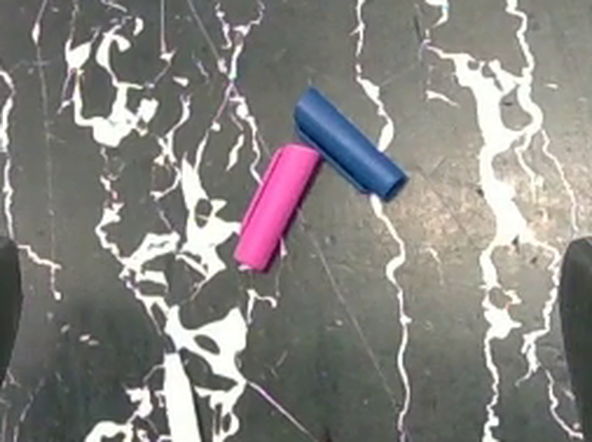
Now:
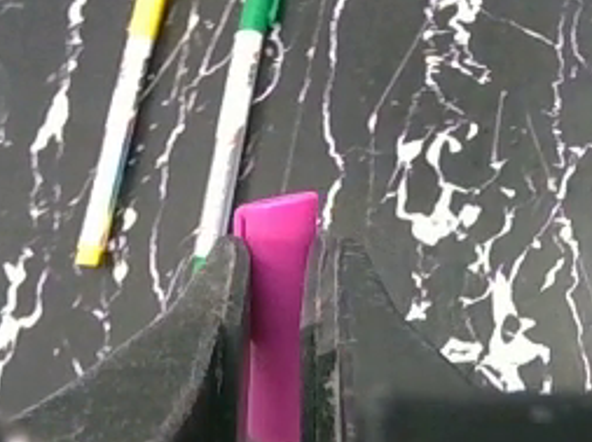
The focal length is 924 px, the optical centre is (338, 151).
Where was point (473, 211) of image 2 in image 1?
[151, 105]
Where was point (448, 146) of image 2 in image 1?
[116, 45]
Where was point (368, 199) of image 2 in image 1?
[44, 112]
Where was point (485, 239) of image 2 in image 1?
[166, 131]
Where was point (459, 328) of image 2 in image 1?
[154, 222]
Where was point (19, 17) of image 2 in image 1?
out of view
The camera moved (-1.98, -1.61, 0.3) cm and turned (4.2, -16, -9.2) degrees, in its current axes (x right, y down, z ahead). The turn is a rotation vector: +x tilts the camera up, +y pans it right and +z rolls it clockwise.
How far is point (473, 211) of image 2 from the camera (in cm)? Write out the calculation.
In image 1: (151, 105)
Lens distortion: small
Corrected for the turn = (151, 105) rotated by (-4.2, 16, 9.2) degrees = (415, 165)
Shift in x = 415 − 473 = -58 px
Pixels from centre = 415 − 338 = 77 px
Depth = (focal length × move right − pixels from centre × move ahead) / shift = (924 × (-1.98) − 77 × 0.3) / (-58) = (-1829.52 − 23.1) / (-58) = -1852.62 / (-58) = 31.9 cm
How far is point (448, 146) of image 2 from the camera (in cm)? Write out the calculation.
In image 1: (116, 45)
Lens distortion: small
Corrected for the turn = (116, 45) rotated by (-4.2, 16, 9.2) degrees = (391, 102)
Shift in x = 391 − 448 = -57 px
Pixels from centre = 391 − 338 = 53 px
Depth = (focal length × move right − pixels from centre × move ahead) / shift = (924 × (-1.98) − 53 × 0.3) / (-57) = (-1829.52 − 15.9) / (-57) = -1845.42 / (-57) = 32.4 cm
